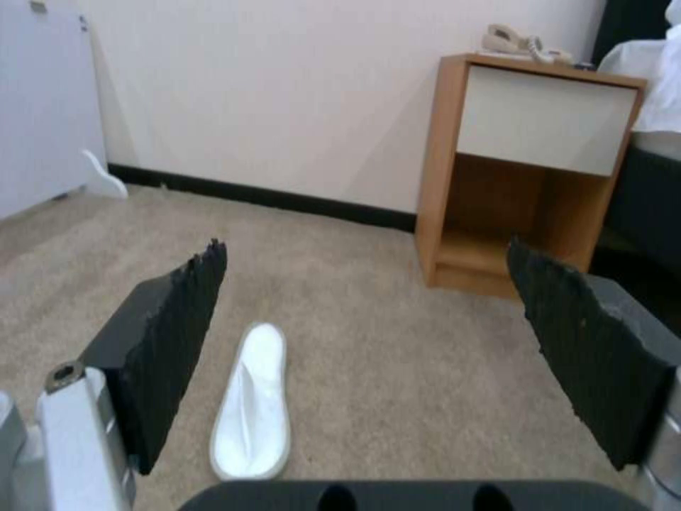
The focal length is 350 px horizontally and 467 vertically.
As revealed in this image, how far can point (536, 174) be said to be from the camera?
110.7 centimetres

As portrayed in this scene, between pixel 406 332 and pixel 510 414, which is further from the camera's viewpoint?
pixel 406 332

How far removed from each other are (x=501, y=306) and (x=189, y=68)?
1.085 metres

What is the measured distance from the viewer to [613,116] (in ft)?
2.493

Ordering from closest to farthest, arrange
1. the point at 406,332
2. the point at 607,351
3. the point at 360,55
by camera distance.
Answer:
the point at 607,351
the point at 406,332
the point at 360,55

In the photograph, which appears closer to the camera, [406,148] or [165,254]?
[165,254]

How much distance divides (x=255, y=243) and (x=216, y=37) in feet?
1.667

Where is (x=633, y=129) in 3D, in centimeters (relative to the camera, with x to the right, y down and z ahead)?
(64.6, -20.7, 76.9)

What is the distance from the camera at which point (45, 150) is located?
0.991 m

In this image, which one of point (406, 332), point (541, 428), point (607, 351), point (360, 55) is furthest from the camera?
point (360, 55)

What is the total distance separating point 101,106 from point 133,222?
411mm

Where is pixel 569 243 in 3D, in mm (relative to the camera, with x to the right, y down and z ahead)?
(618, -20, 941)

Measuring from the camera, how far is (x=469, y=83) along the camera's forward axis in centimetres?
76.7

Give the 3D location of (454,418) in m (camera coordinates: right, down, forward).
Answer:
(0.192, 0.213, 0.594)

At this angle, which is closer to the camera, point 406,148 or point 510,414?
point 510,414

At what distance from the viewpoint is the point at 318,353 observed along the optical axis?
26.71 inches

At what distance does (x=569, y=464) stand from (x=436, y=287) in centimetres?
44.7

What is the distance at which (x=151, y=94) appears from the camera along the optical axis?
3.784 feet

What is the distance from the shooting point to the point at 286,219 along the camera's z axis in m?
1.175

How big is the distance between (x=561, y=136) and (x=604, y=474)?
1.731 ft

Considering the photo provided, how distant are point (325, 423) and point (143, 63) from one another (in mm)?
1077

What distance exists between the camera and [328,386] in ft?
2.022

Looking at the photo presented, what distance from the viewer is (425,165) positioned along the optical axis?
43.19 inches
